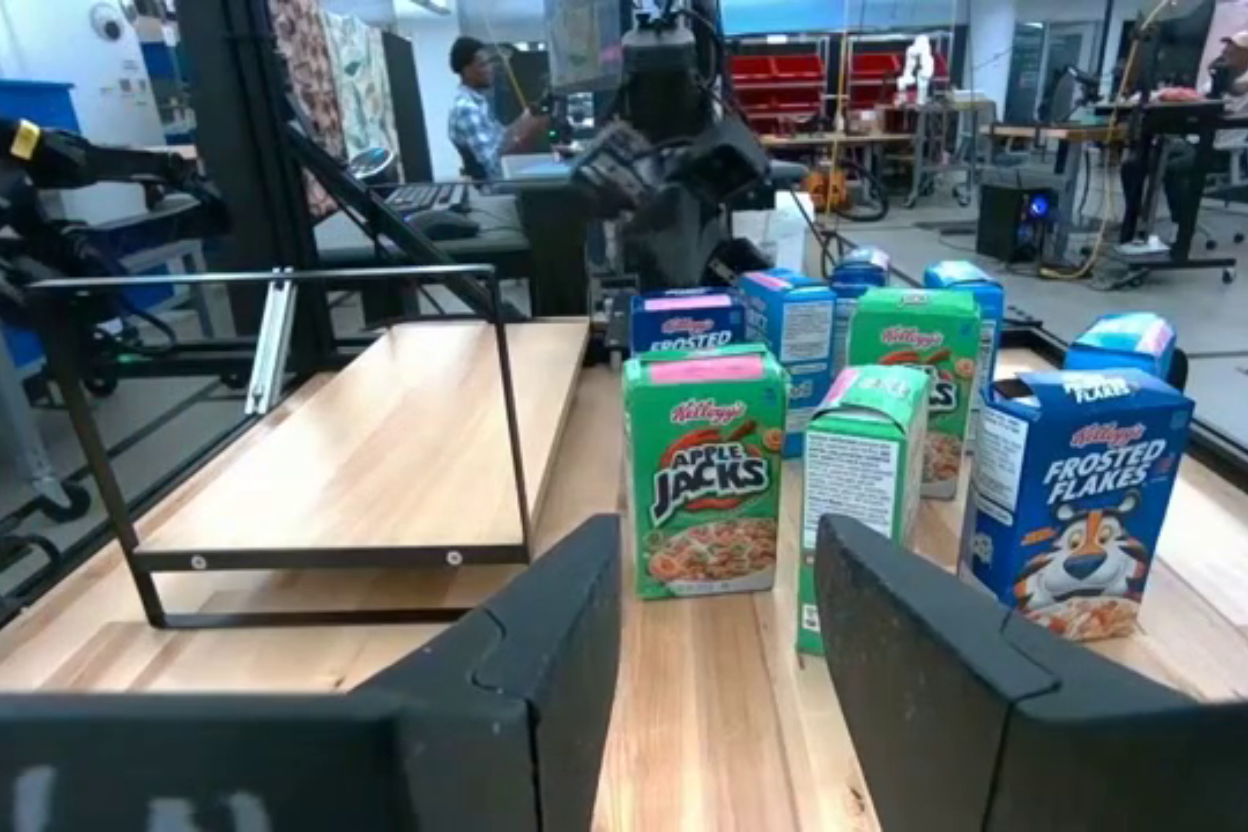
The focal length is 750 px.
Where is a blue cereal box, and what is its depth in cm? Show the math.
Pixel: (1082, 447)
Opposite edges: (974, 468), (1161, 520)
Apparent size = sqrt((1161 - 974)^2 + (520 - 468)^2) = 194 px
Actual size: about 8.4 cm
Depth = focal length * actual size / apparent size = 750 * 8.4 / 194 = 32.5 cm
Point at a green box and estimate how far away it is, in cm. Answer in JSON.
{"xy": [916, 327], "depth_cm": 44.7}
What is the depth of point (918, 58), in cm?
511.6
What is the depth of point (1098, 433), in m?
0.306
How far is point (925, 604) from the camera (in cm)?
7.5
